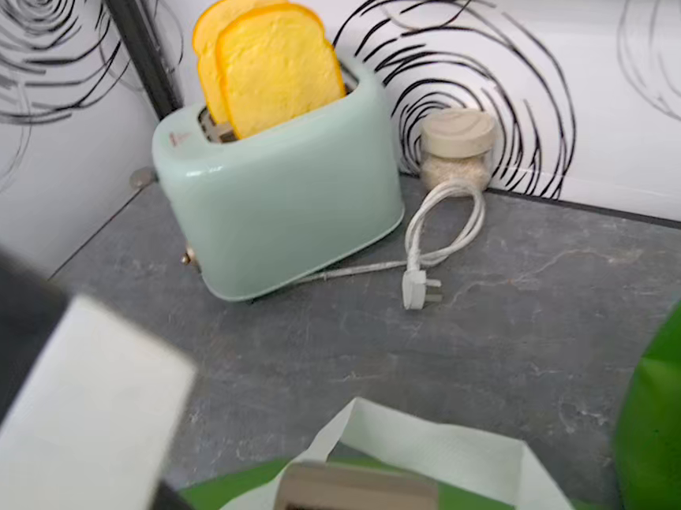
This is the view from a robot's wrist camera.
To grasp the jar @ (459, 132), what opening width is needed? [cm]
7.4 centimetres
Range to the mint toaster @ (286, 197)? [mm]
487 millimetres
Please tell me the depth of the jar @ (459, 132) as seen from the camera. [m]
0.569 metres
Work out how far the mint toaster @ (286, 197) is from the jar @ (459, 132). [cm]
21.0 centimetres
